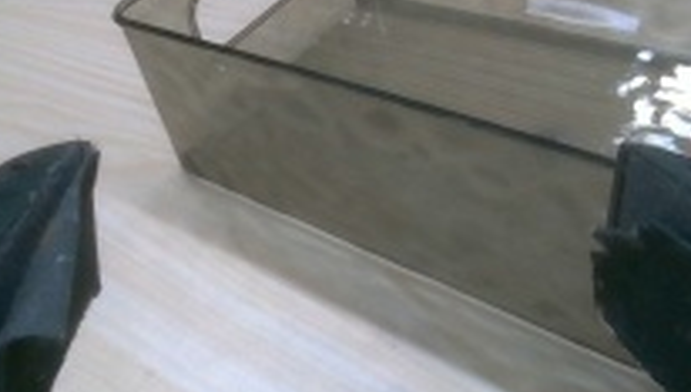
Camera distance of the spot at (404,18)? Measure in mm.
Estimated at 353mm.
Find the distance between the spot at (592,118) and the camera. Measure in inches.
The depth is 11.2in.
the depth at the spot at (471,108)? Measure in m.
The spot at (471,108) sits about 0.299m away.
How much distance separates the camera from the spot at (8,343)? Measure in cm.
The depth is 6.9cm.
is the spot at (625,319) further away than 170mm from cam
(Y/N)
N
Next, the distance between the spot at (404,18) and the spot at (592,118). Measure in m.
The distance is about 0.110m.
